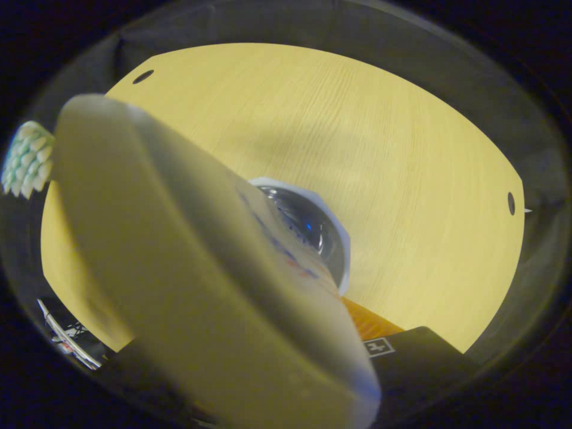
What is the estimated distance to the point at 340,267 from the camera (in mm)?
171

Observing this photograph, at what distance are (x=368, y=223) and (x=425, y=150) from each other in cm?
13.9

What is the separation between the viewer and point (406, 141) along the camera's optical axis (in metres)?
0.182

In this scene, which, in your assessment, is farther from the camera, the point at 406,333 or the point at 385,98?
the point at 385,98

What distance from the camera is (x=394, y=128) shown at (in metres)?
0.184

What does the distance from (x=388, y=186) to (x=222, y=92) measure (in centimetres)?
24.0

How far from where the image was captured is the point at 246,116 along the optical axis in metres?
0.187

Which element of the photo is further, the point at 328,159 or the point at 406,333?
the point at 328,159

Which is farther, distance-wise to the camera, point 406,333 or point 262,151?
point 262,151

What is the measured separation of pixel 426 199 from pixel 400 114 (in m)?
0.132

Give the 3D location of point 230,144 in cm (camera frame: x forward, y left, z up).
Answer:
(18.3, 5.7, 8.3)

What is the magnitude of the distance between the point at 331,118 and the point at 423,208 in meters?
0.153

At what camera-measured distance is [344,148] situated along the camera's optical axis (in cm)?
18.1

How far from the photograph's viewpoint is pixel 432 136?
0.600 feet

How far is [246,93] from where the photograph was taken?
0.191m

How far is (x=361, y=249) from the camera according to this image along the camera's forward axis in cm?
17.0

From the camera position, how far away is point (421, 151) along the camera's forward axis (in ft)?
0.591

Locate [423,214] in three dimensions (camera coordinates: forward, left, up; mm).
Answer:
(172, -151, 1)

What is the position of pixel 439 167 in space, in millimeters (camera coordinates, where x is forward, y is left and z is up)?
(178, -194, 70)

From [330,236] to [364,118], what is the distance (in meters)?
0.160

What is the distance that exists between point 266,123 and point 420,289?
0.897 feet
